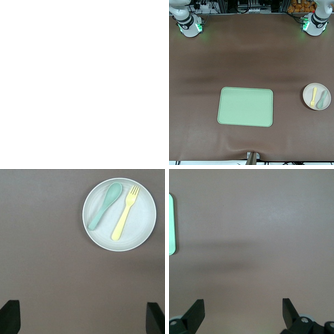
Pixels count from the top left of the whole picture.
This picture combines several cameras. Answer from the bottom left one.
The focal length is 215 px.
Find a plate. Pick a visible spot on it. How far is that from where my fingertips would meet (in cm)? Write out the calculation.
Where the fingertips would meet: pixel (83, 314), depth ~ 16.4 cm
Plate: pixel (141, 220), depth ~ 59.2 cm
Ahead = object depth - fingertip depth = 59.2 - 16.4 = 42.8 cm
Right of the fingertips ~ 13.3 cm
Down from the fingertips ~ -9.7 cm
Total distance = sqrt(ahead**2 + right**2 + down**2) = sqrt(42.8**2 + 13.3**2 + (-9.7)**2) = 45.9 cm
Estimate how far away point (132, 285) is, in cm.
61.1
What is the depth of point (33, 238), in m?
0.602
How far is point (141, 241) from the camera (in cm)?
58.5
